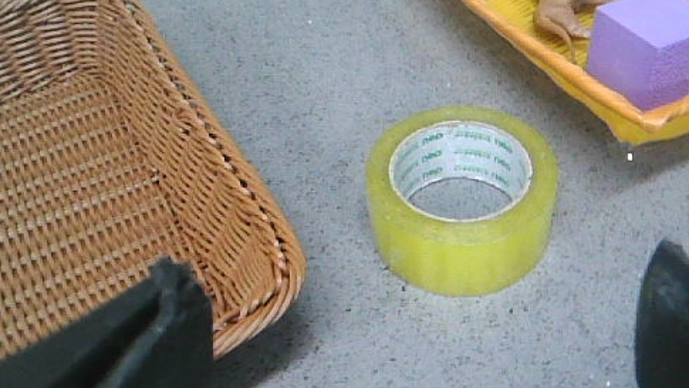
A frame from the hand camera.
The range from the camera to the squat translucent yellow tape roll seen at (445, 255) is 14.4 inches.
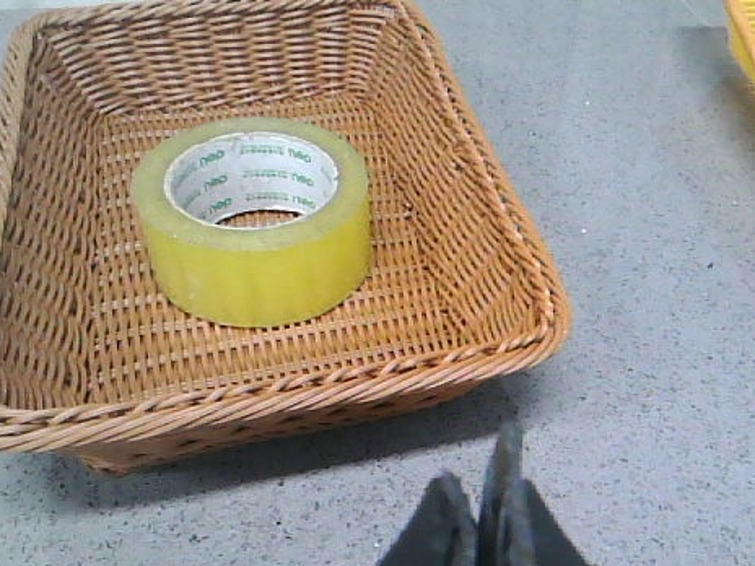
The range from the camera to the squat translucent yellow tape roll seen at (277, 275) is 14.5 inches.
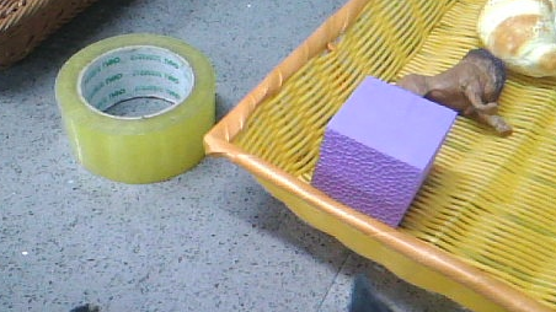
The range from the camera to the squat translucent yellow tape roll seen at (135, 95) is 19.0 inches.
